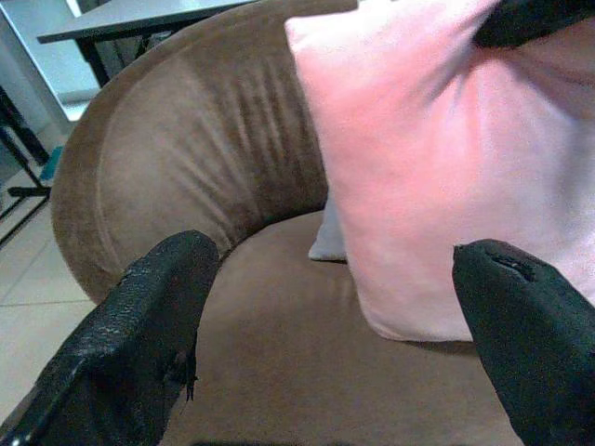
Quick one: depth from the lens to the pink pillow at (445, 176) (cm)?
Roughly 32.4 cm

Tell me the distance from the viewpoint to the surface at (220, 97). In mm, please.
Roughly 645 mm

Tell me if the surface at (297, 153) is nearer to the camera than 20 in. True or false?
False

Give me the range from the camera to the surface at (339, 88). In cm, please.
Roughly 32.9 cm

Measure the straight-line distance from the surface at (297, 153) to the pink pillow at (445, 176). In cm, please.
Roughly 40.5 cm

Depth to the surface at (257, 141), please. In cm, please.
Roughly 67.6 cm

